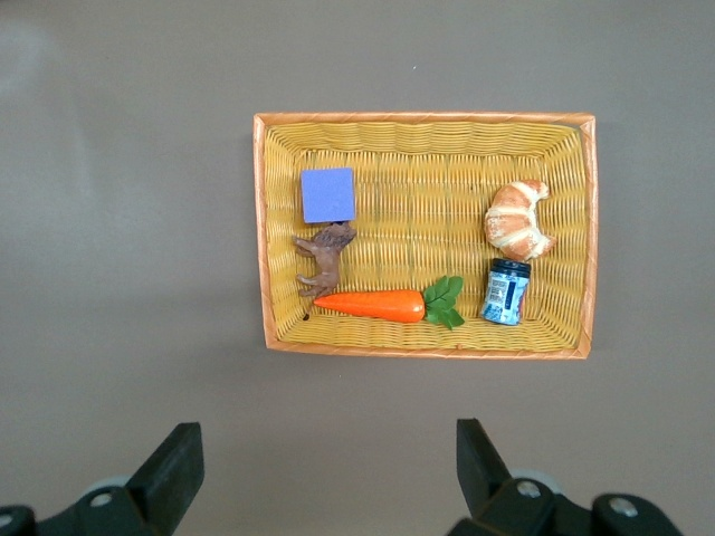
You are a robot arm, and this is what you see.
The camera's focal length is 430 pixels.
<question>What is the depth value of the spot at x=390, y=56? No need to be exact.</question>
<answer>About 55 centimeters.</answer>
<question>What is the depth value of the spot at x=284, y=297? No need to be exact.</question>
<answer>About 54 centimeters.</answer>
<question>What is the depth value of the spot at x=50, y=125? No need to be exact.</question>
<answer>About 58 centimeters.</answer>
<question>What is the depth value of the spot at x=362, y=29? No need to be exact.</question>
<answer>About 55 centimeters.</answer>
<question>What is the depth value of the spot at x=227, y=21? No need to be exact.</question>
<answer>About 55 centimeters.</answer>
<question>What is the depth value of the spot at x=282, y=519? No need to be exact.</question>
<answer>About 62 centimeters.</answer>
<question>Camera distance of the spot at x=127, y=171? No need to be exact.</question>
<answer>I'd say 58 centimeters.</answer>
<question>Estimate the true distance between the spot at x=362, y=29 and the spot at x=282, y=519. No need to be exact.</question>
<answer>The distance is about 68 centimeters.</answer>
